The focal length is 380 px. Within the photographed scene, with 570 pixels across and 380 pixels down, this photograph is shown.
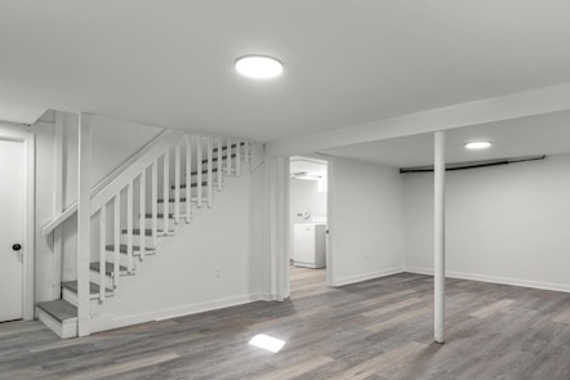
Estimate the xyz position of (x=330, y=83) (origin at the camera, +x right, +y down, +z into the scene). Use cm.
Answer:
(39, -86, 312)

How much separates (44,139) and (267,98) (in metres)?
3.15

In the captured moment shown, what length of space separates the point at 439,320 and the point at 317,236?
209 inches

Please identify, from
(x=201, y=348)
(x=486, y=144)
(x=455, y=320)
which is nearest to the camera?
(x=201, y=348)

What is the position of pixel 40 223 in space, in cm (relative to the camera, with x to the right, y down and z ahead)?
(-296, 43, 491)

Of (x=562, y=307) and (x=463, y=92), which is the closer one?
(x=463, y=92)

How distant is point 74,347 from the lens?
12.1 ft

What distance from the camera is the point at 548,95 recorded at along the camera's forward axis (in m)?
3.01

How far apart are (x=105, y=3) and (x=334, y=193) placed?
199 inches

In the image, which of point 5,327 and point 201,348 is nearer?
point 201,348

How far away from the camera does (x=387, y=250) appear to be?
7.63 m

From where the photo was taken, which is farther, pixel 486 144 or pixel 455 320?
pixel 486 144

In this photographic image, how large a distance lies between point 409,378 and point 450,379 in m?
0.32

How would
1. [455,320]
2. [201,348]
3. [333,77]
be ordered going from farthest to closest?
[455,320] → [201,348] → [333,77]

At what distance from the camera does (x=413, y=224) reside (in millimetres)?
7898

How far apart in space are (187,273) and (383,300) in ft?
9.10

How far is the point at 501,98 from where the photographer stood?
330 cm

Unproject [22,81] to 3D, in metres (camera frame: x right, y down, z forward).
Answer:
(-2.10, -0.86, 3.34)

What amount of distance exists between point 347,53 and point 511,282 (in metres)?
5.76

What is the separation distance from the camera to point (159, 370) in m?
3.09

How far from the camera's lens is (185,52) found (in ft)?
8.60

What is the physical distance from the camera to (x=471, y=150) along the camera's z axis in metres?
5.56

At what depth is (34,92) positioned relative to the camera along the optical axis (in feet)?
11.8
